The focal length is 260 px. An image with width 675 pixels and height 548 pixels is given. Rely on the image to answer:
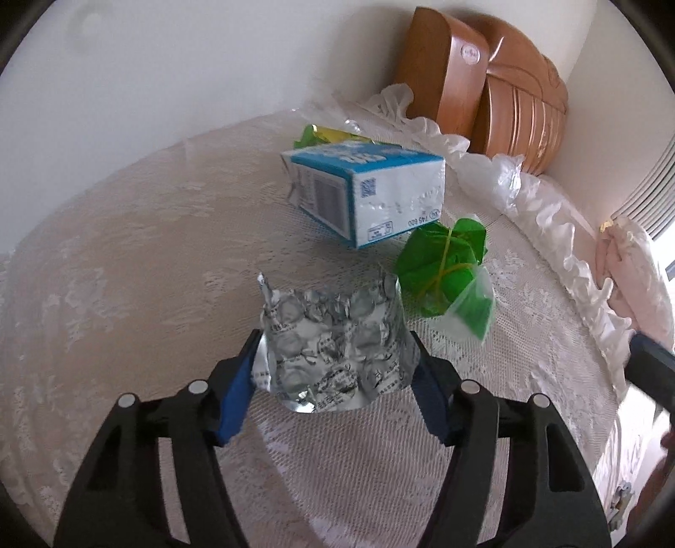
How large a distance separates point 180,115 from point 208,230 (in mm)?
184

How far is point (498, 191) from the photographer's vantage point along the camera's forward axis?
8.37 inches

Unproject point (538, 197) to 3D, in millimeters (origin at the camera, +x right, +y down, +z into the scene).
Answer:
(247, -92, 228)

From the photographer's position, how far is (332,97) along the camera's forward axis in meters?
0.323

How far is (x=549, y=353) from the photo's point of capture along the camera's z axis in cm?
15.5

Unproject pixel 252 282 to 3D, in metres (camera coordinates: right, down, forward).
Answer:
(-0.051, 0.005, 0.160)

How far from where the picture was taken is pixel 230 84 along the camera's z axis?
0.759ft

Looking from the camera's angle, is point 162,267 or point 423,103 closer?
point 162,267

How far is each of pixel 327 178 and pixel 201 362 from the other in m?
0.122

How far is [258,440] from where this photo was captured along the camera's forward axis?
11.2cm

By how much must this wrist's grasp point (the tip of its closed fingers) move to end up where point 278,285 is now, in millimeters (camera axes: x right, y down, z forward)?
(-34, -28, 30)

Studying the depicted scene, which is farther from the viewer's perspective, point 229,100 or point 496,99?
point 496,99

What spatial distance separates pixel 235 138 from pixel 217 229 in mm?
145

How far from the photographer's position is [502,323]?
0.165 metres

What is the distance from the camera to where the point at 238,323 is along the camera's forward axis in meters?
0.145

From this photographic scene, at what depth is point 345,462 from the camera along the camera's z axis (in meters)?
0.111

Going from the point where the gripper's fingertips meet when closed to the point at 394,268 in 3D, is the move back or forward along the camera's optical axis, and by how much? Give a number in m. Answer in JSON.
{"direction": "forward", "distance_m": 0.040}

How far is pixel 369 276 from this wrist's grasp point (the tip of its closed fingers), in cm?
5.9

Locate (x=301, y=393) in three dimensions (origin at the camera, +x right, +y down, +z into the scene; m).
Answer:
(-0.012, 0.048, 0.096)

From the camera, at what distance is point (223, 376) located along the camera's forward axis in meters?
0.079

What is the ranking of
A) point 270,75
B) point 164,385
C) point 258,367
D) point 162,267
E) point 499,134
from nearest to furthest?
point 258,367
point 164,385
point 162,267
point 270,75
point 499,134

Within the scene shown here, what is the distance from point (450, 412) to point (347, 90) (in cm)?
41.4

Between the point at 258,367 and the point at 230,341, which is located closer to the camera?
the point at 258,367

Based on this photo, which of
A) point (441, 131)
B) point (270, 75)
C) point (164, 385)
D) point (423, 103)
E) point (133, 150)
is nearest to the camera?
point (164, 385)

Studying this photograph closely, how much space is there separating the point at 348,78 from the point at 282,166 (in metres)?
0.217

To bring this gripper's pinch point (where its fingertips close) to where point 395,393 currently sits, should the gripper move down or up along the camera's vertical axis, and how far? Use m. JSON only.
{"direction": "down", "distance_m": 0.033}

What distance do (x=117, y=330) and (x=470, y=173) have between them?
1.106 ft
